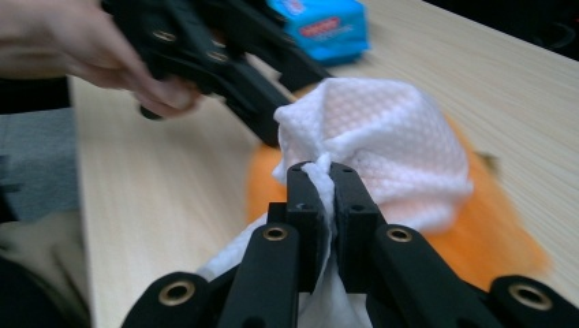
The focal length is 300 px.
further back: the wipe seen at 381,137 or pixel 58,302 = Pixel 58,302.
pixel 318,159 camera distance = 4 in.
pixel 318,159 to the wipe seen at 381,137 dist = 1 in.
